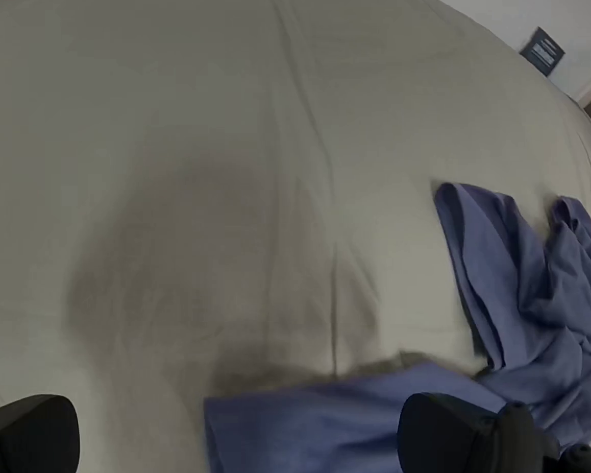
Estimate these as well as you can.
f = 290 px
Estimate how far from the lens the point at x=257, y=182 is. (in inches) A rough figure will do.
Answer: 6in.
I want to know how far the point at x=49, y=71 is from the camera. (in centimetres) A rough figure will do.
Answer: 14cm.
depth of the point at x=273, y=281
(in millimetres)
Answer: 139mm.
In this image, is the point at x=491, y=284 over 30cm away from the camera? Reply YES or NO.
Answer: NO.
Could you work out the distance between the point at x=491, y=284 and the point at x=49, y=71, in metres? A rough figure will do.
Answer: 0.36m.
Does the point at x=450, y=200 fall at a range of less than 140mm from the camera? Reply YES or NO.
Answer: NO.
